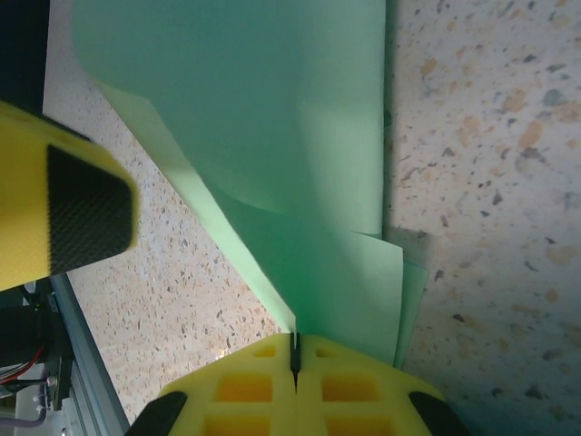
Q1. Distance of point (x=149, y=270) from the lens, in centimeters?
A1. approximately 19.4 centimeters

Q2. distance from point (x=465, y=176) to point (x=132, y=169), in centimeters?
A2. approximately 20.2 centimeters

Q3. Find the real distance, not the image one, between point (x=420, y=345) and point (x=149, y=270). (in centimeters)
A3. approximately 15.8 centimeters

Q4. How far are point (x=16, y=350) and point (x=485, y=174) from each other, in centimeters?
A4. approximately 46.0 centimeters

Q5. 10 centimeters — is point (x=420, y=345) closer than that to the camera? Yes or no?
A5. yes

